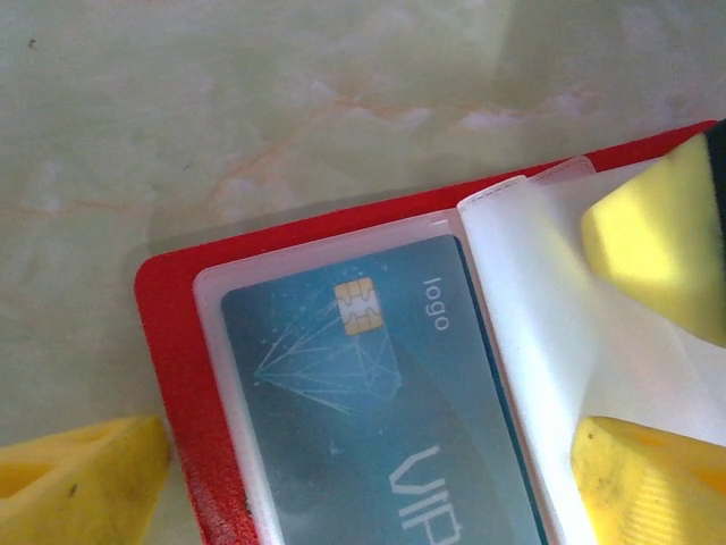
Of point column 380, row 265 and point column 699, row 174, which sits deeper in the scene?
point column 380, row 265
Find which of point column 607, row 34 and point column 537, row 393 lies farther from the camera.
point column 607, row 34
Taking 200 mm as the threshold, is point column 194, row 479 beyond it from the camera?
No.
